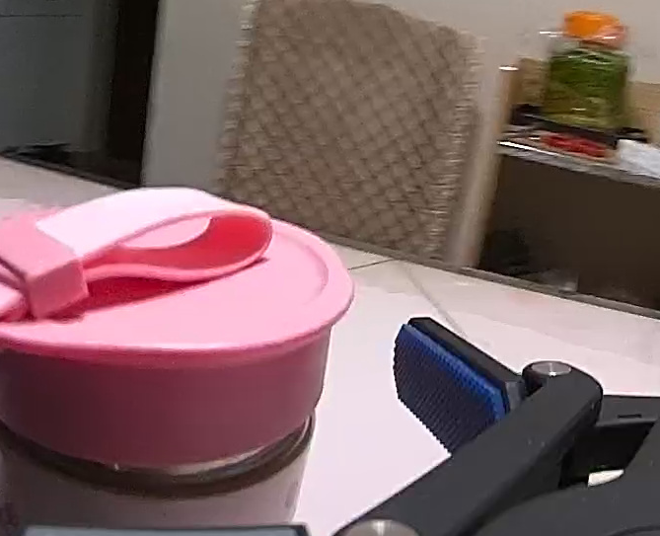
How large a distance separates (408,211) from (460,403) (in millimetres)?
1129

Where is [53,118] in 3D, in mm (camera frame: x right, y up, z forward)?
(-1187, 636, 2973)

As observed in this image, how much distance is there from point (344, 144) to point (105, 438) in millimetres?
1142

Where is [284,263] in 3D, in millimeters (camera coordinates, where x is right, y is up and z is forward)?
(-10, 1, 171)

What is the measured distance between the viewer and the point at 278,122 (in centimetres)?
125.9

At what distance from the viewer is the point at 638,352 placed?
20.14 inches

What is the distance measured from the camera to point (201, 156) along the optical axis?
4.964 ft

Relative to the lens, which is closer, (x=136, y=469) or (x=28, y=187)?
(x=136, y=469)

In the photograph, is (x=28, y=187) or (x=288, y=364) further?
(x=28, y=187)

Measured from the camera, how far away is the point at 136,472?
13.6 cm

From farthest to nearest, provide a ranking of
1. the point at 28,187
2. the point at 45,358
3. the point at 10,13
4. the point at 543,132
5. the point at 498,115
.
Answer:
the point at 10,13 → the point at 543,132 → the point at 498,115 → the point at 28,187 → the point at 45,358

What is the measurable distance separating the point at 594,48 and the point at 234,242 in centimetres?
108.0

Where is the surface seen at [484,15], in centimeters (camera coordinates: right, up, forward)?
(29.4, 44.1, 126.0)

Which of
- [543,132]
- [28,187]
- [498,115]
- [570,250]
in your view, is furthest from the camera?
[570,250]

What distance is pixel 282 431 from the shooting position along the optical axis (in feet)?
0.492

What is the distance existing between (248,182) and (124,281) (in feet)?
3.811

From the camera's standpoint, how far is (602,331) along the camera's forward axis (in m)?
0.543

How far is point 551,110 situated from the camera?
1153 mm

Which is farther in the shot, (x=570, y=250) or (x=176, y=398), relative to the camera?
(x=570, y=250)

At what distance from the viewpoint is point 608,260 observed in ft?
3.955

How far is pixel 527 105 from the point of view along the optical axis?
3.915ft

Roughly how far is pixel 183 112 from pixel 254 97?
0.972ft

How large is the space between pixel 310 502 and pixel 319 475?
0.071 feet
